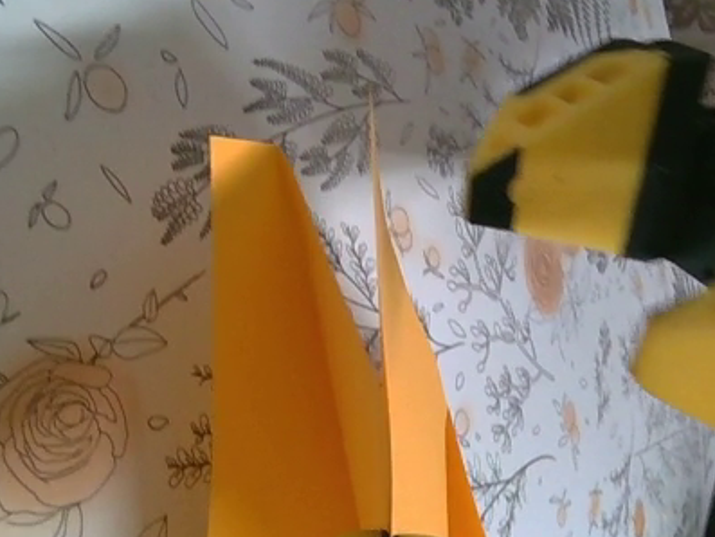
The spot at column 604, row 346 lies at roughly 0.348 meters from the camera.
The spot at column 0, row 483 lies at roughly 0.112 meters from the camera.
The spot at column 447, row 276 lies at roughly 0.233 meters from the camera.
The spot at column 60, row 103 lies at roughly 0.131 meters from the camera.
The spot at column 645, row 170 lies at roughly 0.196 meters from the camera.
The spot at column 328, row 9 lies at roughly 0.199 meters from the camera.
